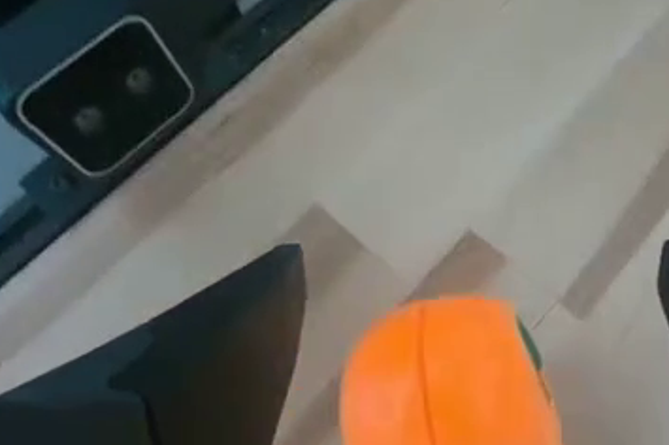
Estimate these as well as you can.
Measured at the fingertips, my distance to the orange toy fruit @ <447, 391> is 4cm.
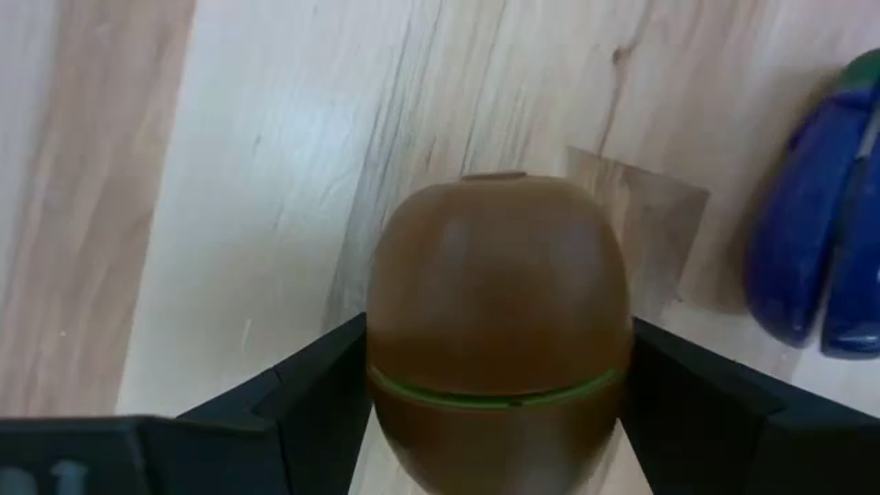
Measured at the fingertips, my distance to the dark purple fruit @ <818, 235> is 7cm.
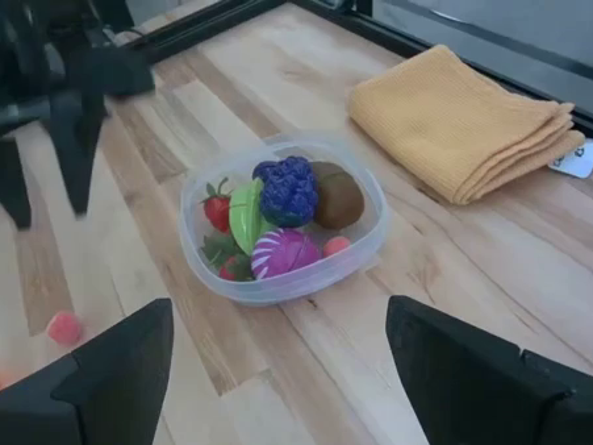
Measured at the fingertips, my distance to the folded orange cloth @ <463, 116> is 40cm.
